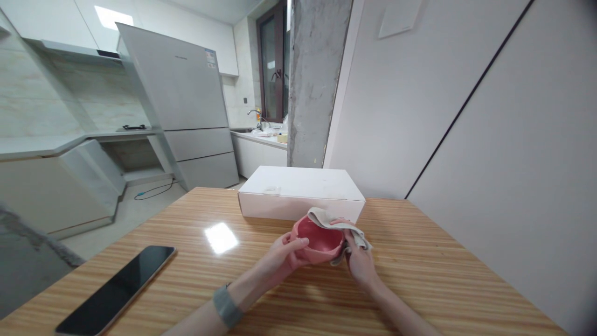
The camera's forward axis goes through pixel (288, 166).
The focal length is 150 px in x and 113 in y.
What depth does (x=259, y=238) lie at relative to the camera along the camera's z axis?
37.7 centimetres

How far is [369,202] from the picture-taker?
55.3 centimetres

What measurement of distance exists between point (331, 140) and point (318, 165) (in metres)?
0.180

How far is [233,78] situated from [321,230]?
2.716 m

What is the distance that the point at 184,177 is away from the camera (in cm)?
148.2

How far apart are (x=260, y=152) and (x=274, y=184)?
3.303 ft

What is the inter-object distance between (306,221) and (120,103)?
2545mm

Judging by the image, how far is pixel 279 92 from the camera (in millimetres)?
1839

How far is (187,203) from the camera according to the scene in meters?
0.526

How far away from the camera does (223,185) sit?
1.668m

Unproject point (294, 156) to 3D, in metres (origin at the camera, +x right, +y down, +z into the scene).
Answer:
(0.034, -0.078, 0.880)

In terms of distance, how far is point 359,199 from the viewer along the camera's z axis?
0.391 meters

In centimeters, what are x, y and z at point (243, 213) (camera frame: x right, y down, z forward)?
(-14.0, 19.5, 45.1)

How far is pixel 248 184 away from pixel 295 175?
162 mm

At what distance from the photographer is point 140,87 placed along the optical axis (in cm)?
103.2

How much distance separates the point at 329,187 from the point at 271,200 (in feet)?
0.596

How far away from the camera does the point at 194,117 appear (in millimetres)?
1257

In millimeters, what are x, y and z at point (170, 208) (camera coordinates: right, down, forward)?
(-411, 195, 505)
